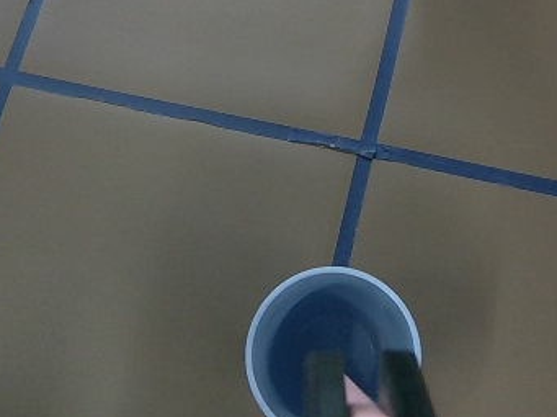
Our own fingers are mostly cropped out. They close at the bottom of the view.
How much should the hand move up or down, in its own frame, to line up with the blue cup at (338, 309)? The gripper's vertical error to the blue cup at (338, 309), expressed in its own frame, is 7.0 cm down.
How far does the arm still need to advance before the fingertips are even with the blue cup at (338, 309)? The blue cup at (338, 309) lies ahead of the gripper tips, along the gripper axis, by 26.2 cm.
